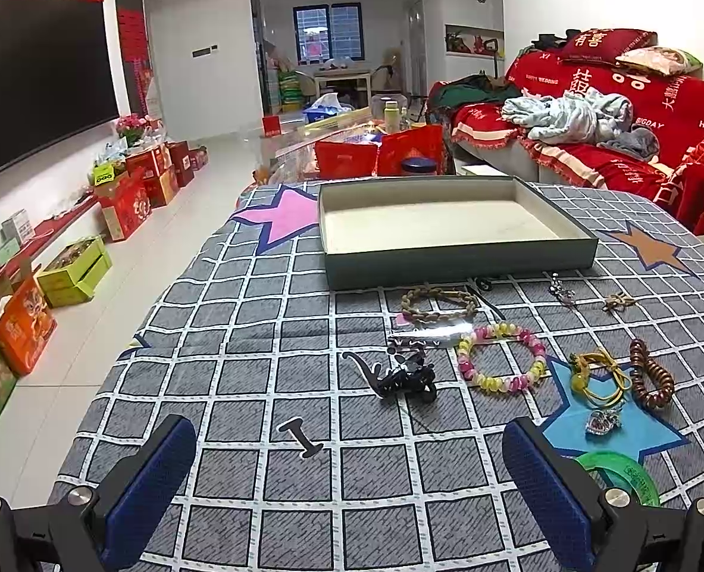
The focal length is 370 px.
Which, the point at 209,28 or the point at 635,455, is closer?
the point at 635,455

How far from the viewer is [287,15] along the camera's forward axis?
15.884 feet

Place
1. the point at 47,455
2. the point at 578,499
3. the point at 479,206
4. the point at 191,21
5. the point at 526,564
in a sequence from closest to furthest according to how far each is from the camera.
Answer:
1. the point at 578,499
2. the point at 526,564
3. the point at 479,206
4. the point at 47,455
5. the point at 191,21

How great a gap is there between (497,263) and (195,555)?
13.09 inches

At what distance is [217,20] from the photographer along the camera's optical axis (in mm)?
3582

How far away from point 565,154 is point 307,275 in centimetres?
146.2

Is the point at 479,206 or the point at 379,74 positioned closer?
the point at 479,206

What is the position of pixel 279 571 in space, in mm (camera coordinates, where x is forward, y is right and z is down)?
(135, -35, 136)

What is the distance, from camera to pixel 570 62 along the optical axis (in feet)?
5.946

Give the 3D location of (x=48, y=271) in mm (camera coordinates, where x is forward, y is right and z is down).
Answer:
(1318, -1450, -101)

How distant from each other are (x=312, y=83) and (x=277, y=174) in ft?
18.343

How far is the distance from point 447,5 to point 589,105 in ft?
11.525

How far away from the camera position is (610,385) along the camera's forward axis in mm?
213

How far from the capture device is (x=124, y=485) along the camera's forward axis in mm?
64

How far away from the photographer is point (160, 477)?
7.7 cm

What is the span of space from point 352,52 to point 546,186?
6081mm

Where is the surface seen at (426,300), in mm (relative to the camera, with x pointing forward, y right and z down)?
(311, 64, 12)

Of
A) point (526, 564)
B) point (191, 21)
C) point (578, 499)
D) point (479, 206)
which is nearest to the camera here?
point (578, 499)

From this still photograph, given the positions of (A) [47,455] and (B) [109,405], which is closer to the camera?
(B) [109,405]

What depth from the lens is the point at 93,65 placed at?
72.99 inches

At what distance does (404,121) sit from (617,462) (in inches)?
50.38

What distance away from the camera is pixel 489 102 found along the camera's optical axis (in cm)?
247.5

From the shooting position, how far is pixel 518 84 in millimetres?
2504
